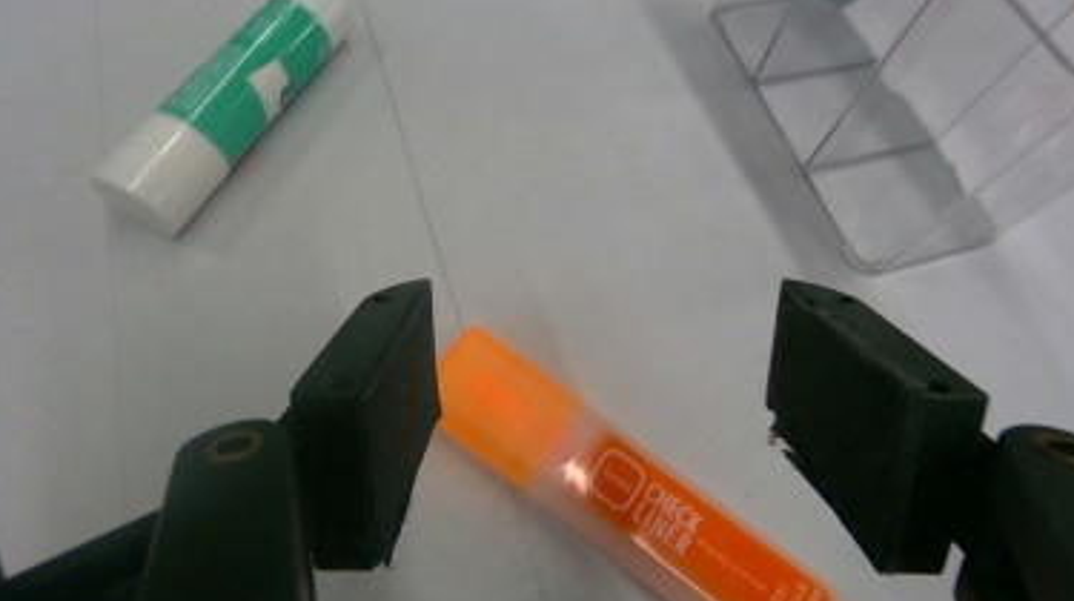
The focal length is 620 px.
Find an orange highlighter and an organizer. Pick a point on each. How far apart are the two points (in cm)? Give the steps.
Orange highlighter: pixel (711, 568), depth: about 14.3 cm
Organizer: pixel (949, 64), depth: about 14.9 cm
Offset in the image plane: about 13.3 cm
Depth offset = 14.9 - 14.3 = 0.6 cm
Total distance = sqrt(offset in the image plane^2 + depth offset^2) = sqrt(13.3^2 + 0.6^2) = 13.3 cm
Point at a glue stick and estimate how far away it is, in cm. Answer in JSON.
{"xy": [164, 170], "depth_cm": 17.0}
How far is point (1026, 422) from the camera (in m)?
0.18
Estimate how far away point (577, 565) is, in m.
0.16
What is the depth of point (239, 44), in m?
0.19
